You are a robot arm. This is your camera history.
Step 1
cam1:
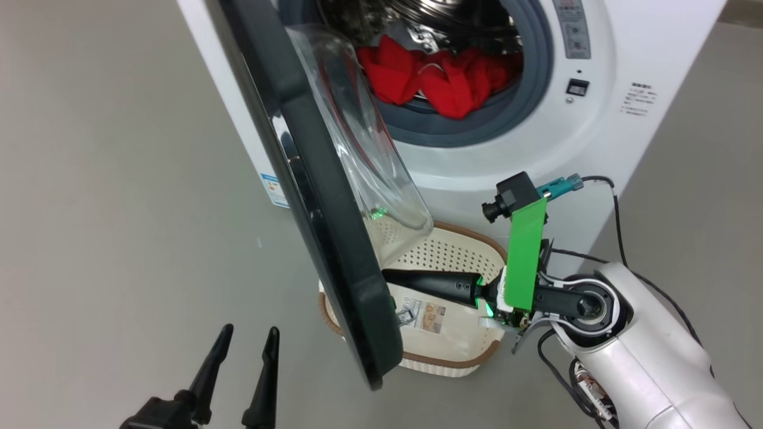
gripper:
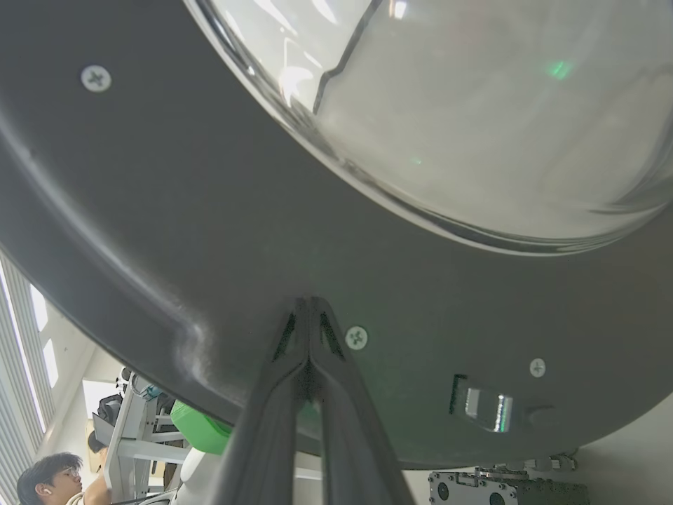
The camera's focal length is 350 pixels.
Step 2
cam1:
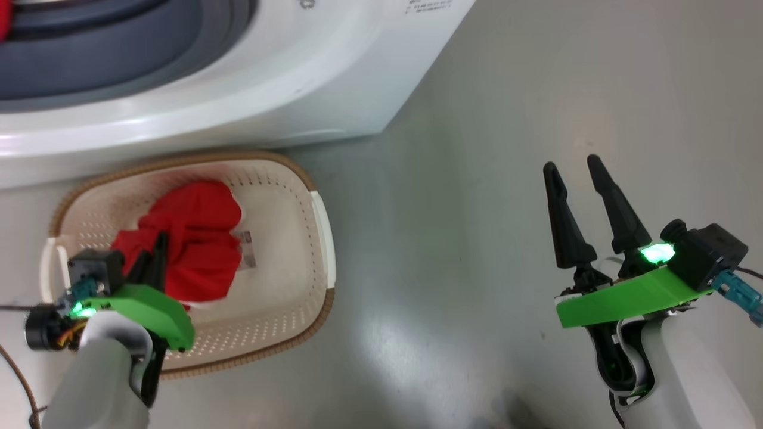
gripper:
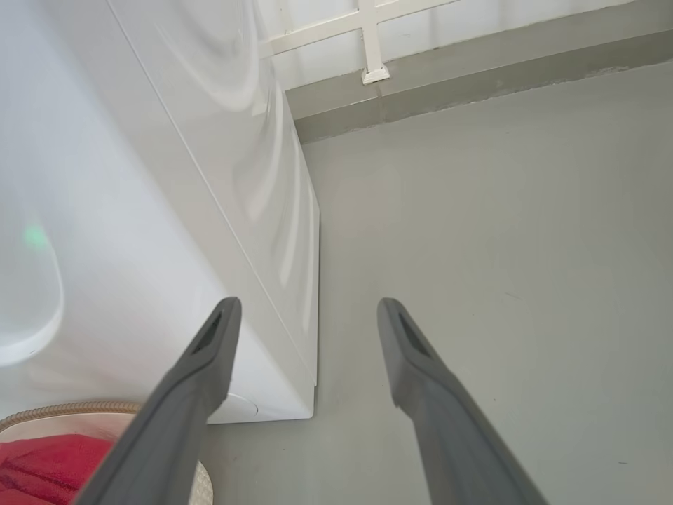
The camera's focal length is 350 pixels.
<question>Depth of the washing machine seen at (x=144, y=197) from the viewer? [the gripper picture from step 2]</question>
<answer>0.18 m.</answer>
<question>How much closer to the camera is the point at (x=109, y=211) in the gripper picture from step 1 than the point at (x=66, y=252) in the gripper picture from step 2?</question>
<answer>0.12 m.</answer>
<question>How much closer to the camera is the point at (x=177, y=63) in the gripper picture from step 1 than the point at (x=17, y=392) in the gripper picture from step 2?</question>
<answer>0.25 m.</answer>
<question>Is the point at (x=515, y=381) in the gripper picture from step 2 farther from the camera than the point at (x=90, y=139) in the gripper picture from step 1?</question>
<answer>Yes.</answer>
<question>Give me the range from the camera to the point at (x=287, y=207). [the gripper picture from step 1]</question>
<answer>0.11 m.</answer>
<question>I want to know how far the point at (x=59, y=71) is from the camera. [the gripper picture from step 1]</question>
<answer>0.09 m.</answer>
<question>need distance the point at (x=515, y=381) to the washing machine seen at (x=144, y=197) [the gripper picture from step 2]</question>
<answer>0.44 m.</answer>
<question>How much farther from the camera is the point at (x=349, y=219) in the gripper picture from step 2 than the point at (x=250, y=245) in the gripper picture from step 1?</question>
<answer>0.62 m.</answer>
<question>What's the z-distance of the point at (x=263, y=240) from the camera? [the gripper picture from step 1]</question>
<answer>0.10 m.</answer>
